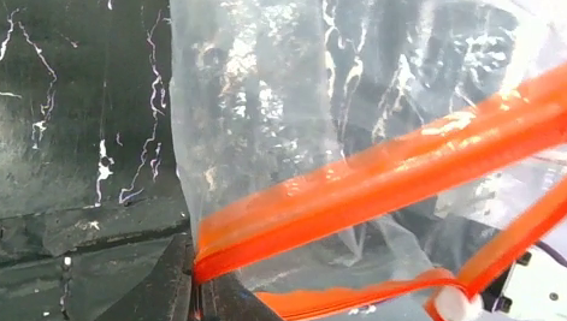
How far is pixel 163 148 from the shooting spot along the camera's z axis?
35.6cm

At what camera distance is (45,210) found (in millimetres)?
299

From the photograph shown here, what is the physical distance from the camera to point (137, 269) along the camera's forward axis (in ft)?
1.21

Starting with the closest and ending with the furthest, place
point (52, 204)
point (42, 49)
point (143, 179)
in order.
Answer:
point (42, 49)
point (52, 204)
point (143, 179)

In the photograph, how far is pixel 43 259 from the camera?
310mm

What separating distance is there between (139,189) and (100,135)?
0.05 meters

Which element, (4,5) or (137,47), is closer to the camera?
(4,5)

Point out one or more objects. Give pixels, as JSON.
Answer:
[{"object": "bag", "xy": [328, 40]}, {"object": "red strip", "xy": [426, 154]}]

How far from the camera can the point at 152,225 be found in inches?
14.52

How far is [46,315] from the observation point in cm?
31.8

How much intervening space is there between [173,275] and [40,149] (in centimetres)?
21.7

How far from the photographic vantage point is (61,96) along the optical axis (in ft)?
0.95

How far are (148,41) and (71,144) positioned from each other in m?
0.08

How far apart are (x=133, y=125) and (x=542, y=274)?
375 millimetres

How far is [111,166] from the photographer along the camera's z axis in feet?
1.07

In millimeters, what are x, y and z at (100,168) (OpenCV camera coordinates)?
(-117, 5, 321)

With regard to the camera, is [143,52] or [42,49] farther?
[143,52]

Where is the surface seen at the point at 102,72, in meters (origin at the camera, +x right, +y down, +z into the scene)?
(-0.109, -0.053, 0.306)
